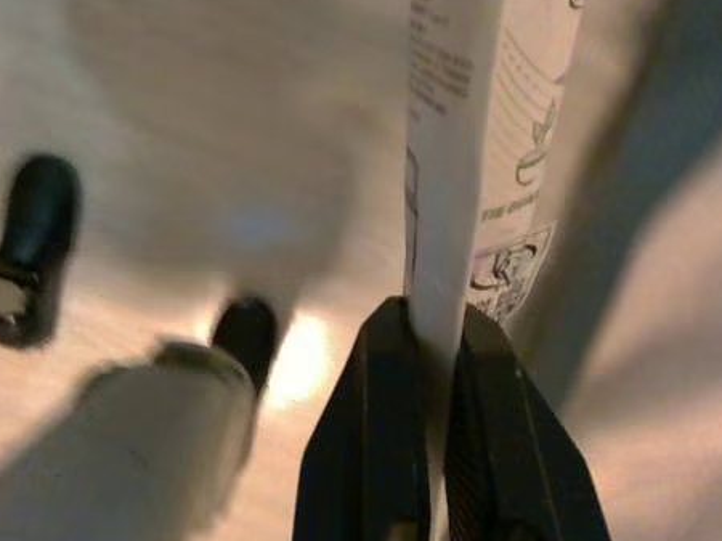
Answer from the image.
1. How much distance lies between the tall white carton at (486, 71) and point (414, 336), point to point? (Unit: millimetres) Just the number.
36
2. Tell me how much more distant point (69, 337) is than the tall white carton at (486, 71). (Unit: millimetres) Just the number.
553
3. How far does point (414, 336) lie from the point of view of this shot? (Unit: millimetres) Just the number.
87
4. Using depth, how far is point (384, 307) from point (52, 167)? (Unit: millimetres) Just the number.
608
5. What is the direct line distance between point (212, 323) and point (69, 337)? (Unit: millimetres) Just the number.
137
